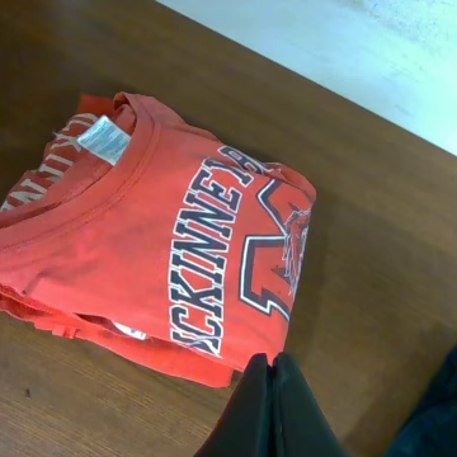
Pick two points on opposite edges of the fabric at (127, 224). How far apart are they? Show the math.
Real size ≈ 24.8 cm
Endpoints: (18, 185), (296, 284)
Size in the image = √((296 - 18)² + (284 - 185)²) = 295 px
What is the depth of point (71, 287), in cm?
29.0
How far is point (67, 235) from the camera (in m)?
0.296
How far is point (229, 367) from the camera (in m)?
0.358
